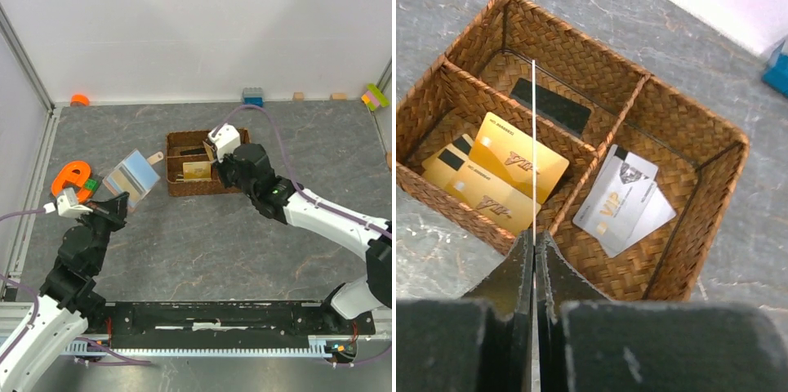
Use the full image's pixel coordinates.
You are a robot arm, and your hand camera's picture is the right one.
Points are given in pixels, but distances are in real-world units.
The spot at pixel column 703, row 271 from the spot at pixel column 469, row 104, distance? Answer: I get 0.276 m.
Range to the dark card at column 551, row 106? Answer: I'd say 0.370 m.
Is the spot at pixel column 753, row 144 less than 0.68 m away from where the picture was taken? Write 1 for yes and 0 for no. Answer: 1
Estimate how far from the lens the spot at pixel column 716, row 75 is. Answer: Maybe 0.446 m.
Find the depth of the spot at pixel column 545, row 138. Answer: Approximately 0.300 m.
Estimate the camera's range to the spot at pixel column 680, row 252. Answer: I'd say 0.326 m.
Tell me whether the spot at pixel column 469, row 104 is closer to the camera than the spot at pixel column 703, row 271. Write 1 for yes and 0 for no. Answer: 1
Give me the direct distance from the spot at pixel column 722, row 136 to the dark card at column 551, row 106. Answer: approx 0.167 m
